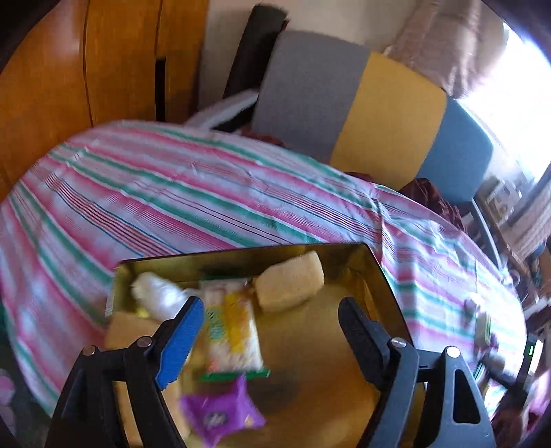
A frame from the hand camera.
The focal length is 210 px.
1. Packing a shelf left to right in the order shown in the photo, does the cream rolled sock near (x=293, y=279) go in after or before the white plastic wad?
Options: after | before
after
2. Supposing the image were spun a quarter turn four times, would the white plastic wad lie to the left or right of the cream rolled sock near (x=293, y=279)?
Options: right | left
left
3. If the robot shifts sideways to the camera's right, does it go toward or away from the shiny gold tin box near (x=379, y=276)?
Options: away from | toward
toward
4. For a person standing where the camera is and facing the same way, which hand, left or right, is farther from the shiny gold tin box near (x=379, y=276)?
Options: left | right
left
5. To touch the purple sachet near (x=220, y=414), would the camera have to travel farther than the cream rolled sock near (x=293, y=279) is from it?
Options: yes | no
no
